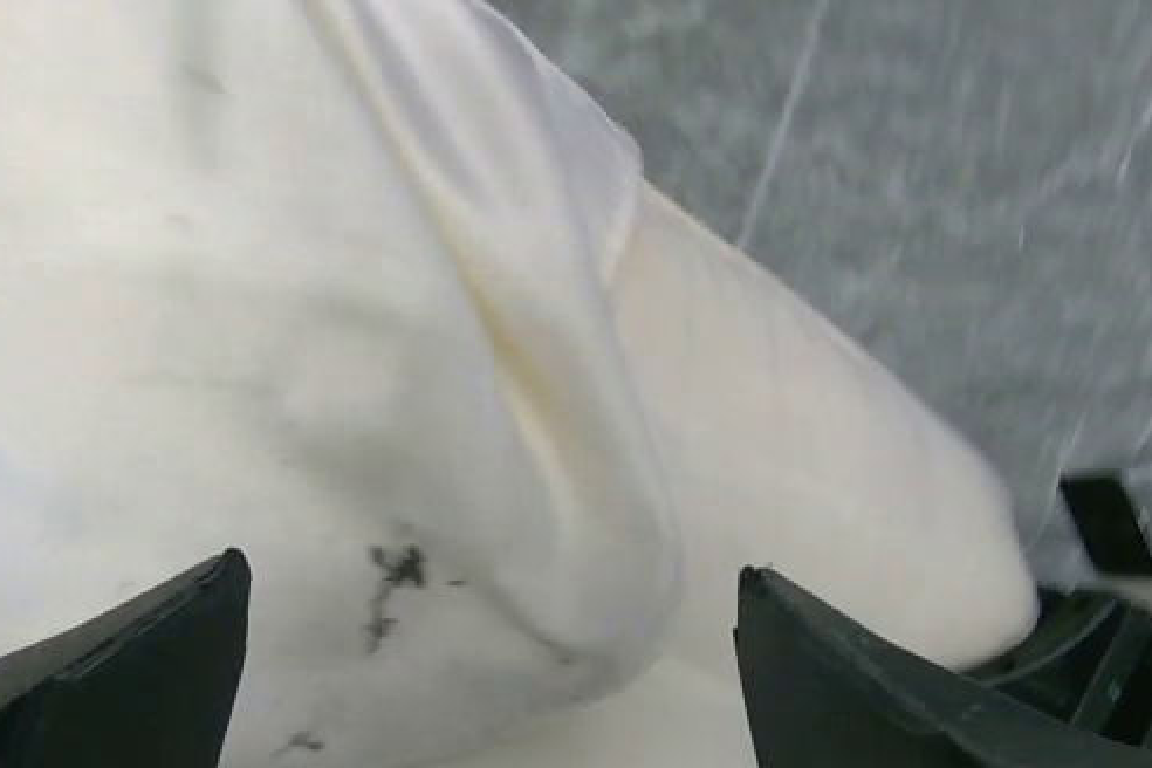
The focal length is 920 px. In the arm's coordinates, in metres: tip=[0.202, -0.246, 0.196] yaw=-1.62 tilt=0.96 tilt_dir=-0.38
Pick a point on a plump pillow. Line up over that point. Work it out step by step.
Plump pillow: at (837, 495)
Going straight down, the gripper lands at: (364, 545)
Error right in the image ≈ 0.156 m
Error up in the image ≈ 0.013 m
Image right, in the arm's axes = (cos(yaw), sin(yaw)) = (cos(-1.62), sin(-1.62)) = (-0.049, -0.999)
Image up, in the arm's axes = (-sin(yaw), cos(yaw)) = (0.999, -0.049)
Move = error right * image right + error up * image up = 0.156 * (-0.049, -0.999) + 0.013 * (0.999, -0.049) = (0.005, -0.156) m
Goal = tip + move = (0.202, -0.246) + (0.005, -0.156) = (0.207, -0.402) m
Distance to move = sqrt(0.005^2 + (-0.156)^2) = 0.156 m
Lined up before the move (within 0.02 m)? 0.156 >= 0.02, so no
